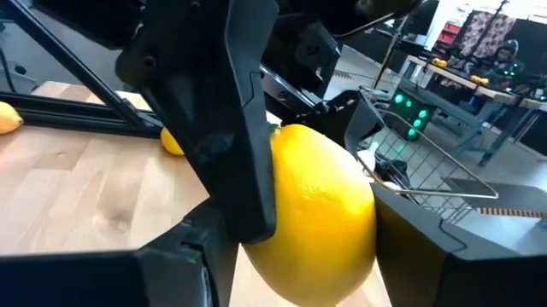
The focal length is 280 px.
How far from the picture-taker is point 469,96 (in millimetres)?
2917

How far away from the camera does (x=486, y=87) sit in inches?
101.05

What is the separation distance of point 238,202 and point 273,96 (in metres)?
0.087

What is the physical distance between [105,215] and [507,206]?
10.468ft

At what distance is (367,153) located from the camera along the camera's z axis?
585 millimetres

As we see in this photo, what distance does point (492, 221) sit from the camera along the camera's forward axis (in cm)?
223.7

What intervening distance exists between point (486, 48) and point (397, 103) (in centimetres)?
119.8

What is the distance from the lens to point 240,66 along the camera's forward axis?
0.083 metres

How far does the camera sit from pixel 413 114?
3252mm

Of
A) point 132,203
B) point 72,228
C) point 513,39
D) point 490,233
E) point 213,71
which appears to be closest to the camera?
point 213,71

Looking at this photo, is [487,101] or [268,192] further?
[487,101]

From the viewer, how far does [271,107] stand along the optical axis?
0.537 ft

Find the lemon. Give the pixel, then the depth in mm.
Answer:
[363,217], 84 mm

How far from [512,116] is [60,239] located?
391.3cm

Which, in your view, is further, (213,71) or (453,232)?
(213,71)

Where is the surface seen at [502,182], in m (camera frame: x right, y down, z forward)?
(2.384, 0.303, 2.873)

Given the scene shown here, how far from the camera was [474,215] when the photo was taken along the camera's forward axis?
2.243 meters

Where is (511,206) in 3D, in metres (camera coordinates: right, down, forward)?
(2.170, 0.490, 2.512)
